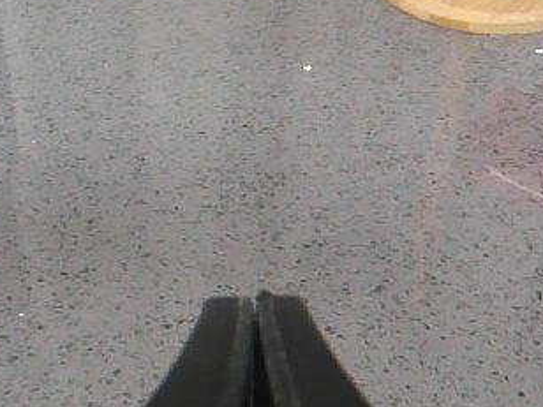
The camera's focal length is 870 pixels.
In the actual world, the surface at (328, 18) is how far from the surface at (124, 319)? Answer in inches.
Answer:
about 10.2 inches
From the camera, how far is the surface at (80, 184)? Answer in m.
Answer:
about 0.384 meters
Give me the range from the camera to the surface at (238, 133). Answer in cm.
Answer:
about 41.9 centimeters
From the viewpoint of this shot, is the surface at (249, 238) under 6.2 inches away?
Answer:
nope
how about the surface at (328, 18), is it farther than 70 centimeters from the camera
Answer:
nope
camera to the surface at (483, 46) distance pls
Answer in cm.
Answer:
about 49.4 centimeters
